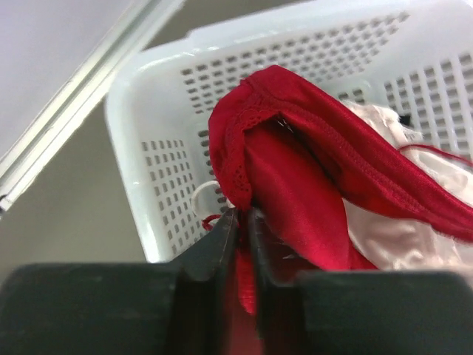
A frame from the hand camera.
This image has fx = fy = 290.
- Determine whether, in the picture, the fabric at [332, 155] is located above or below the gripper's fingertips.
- In the picture, the fabric at [332, 155] is above the gripper's fingertips.
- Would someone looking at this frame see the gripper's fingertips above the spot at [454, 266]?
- Yes.
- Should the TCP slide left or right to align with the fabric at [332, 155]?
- Looks like right.
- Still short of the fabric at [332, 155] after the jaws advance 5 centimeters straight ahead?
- no
